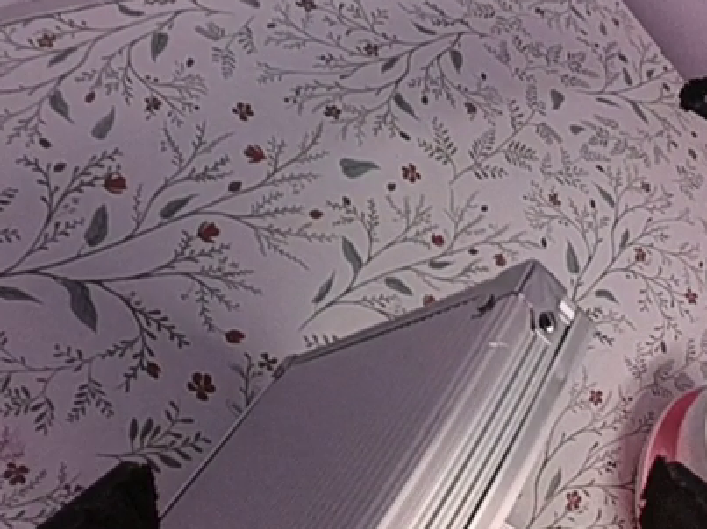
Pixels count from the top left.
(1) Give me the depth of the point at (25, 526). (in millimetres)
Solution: 288 mm
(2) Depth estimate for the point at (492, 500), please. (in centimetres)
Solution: 13.7 cm
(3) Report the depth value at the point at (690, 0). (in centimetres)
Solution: 69.8 cm
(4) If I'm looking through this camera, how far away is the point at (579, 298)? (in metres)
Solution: 0.480 m
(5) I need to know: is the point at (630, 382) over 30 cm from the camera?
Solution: yes
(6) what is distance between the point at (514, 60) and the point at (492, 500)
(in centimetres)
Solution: 53.8 cm
